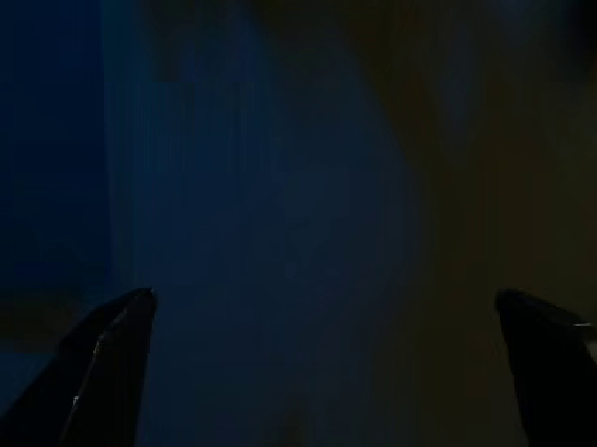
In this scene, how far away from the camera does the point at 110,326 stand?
8.8 cm

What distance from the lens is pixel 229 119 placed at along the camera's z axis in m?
0.159

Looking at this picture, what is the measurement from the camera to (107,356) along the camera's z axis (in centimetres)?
8.4

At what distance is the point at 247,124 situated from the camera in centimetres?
16.3

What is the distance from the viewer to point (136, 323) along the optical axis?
98 mm

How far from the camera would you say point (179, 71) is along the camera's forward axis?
143 mm

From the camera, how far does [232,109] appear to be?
158mm

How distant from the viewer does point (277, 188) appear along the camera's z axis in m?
0.177

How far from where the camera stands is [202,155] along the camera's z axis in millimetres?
156
